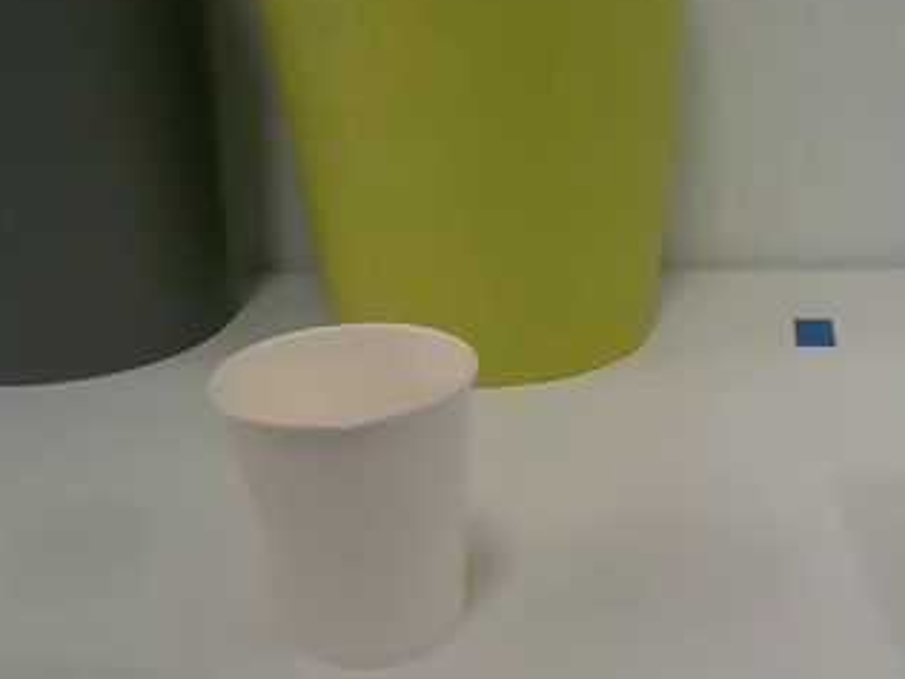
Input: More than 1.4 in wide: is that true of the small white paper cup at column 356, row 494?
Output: yes
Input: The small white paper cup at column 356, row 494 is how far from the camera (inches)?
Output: 11.3
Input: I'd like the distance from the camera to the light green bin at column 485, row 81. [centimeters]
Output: 43.4
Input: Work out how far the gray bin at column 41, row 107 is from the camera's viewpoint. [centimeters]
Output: 46.4
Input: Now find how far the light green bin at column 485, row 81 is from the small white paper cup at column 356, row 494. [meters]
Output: 0.219
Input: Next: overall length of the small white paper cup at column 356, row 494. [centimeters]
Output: 10.0
